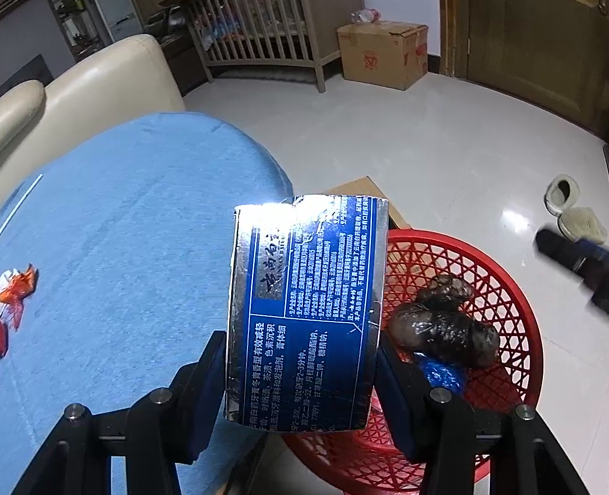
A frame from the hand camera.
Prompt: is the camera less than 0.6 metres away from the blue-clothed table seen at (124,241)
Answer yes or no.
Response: yes

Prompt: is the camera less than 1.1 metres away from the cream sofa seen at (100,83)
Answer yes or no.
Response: yes

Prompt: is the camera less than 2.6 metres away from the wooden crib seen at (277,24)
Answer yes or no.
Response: yes

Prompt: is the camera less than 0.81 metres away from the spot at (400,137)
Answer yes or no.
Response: no

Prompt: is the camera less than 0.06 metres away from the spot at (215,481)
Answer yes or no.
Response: no

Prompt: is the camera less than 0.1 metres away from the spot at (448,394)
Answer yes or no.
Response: yes

